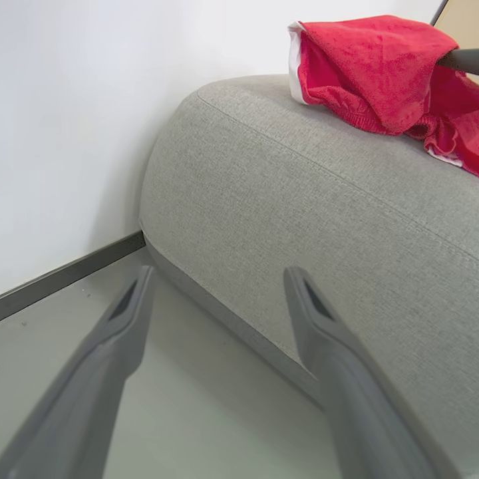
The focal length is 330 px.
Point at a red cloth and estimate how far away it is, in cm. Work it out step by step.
Pixel: (372, 75)
Edge pixels: (384, 133), (428, 24)
Apparent size = √((428 − 384)² + (133 − 24)²) = 118 px
Real size ≈ 11.5 cm
Depth = focal length × real size ÷ apparent size = 330 × 11.5 ÷ 118 = 32.2 cm
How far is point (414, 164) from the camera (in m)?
0.331
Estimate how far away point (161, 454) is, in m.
0.380
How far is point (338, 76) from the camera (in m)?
0.345
